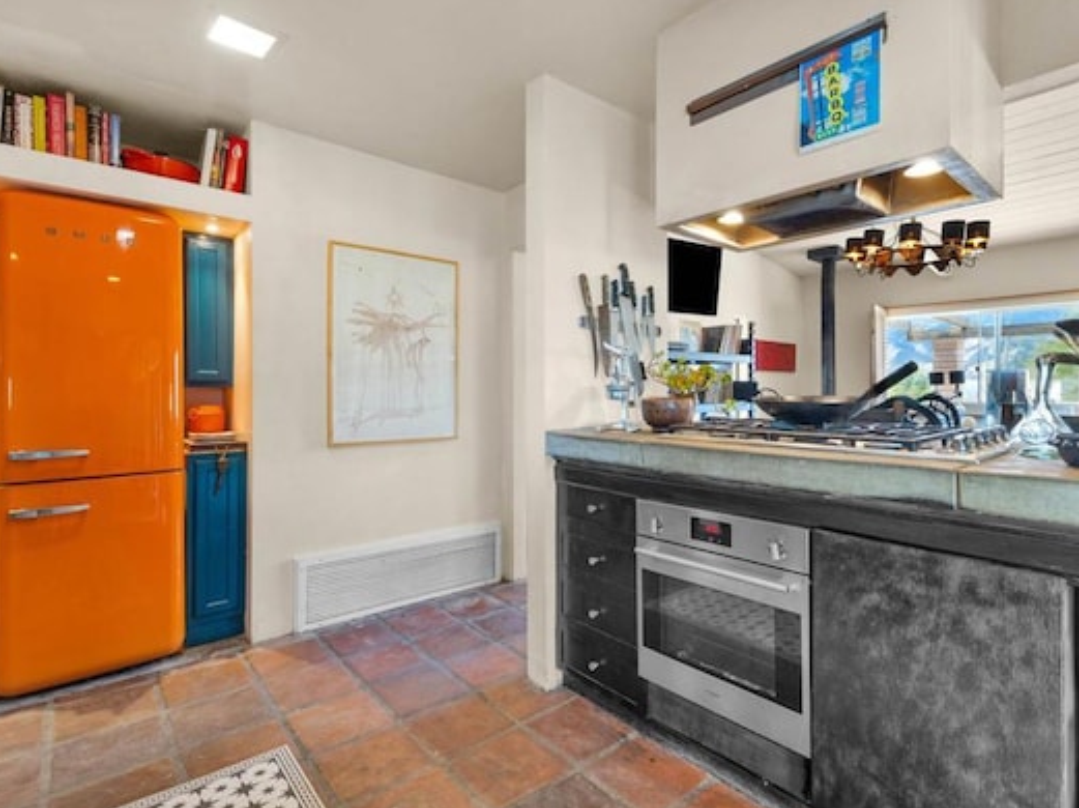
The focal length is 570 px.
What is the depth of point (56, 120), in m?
2.346
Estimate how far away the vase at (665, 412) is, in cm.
214.8
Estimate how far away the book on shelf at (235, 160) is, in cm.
276.2
